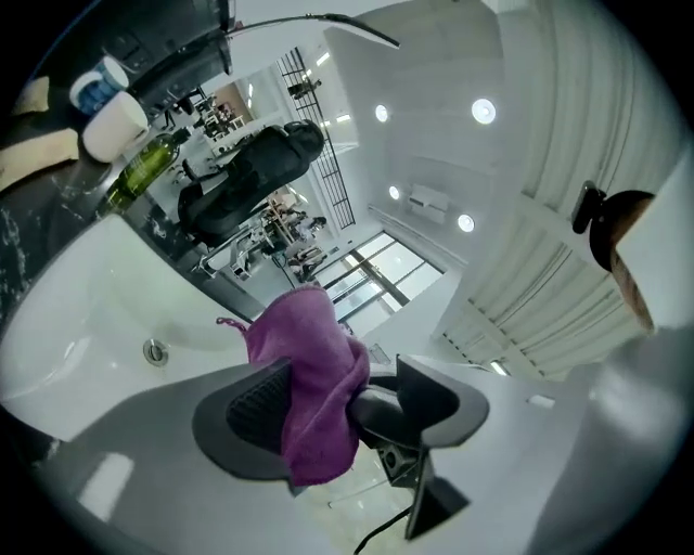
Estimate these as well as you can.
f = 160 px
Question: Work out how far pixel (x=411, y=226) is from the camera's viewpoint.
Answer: 5.58 m

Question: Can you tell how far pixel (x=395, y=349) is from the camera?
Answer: 3.91 m

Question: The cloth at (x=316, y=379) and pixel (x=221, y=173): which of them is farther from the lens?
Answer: Pixel (x=221, y=173)

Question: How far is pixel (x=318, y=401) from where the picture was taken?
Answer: 0.08 m

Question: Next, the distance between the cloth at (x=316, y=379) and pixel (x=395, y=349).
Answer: 4.40 m

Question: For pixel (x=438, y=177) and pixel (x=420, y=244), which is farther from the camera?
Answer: Pixel (x=420, y=244)

